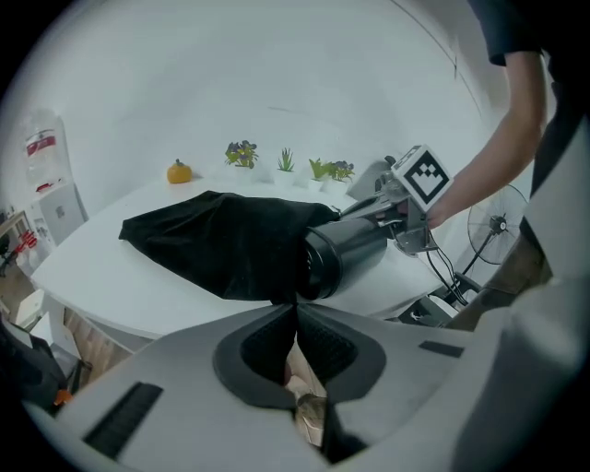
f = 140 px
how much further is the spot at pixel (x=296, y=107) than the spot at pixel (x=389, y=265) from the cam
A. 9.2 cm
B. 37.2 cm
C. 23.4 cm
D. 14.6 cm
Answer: C.
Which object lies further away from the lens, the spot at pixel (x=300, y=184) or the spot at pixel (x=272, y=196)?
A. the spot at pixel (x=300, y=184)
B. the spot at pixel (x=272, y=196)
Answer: A.
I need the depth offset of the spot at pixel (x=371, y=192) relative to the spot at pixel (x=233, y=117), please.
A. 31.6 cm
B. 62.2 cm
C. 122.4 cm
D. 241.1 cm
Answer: A.
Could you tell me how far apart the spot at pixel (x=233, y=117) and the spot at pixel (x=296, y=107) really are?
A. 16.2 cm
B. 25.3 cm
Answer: B.
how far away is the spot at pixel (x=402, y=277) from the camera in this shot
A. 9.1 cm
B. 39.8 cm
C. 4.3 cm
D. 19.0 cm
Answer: D.
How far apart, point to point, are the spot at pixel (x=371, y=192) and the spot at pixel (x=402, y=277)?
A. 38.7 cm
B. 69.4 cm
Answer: B.
